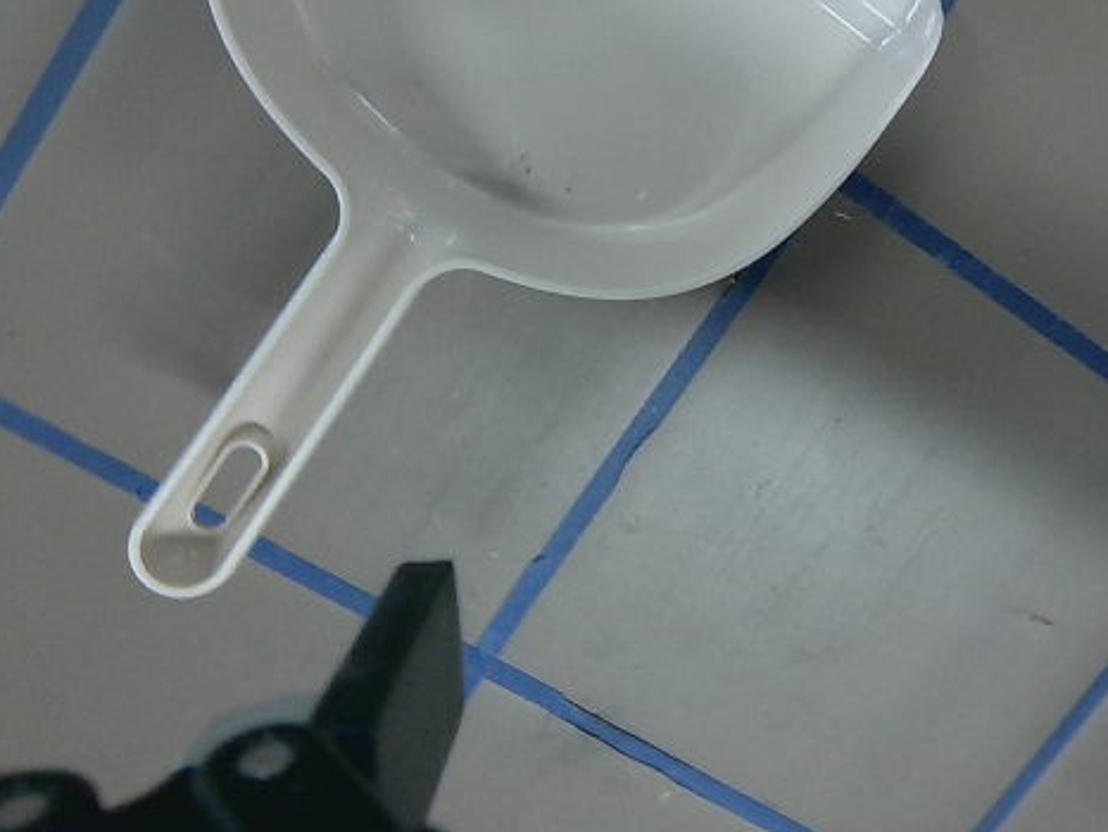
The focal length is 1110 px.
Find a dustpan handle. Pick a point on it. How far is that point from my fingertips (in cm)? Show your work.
Where the fingertips would meet: pixel (790, 569), depth ≈ 15.9 cm
Dustpan handle: pixel (315, 355), depth ≈ 34.5 cm
Forward = object depth − fingertip depth = 34.5 − 15.9 = 18.6 cm
Right of the fingertips ≈ -13.4 cm
Down from the fingertips ≈ -2.1 cm
Straight-line distance = √(forward² + right² + down²) = √(18.6² + (-13.4)² + (-2.1)²) = 23.0 cm
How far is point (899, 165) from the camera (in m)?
0.417
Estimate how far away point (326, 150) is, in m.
0.353
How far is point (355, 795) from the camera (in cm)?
9.1
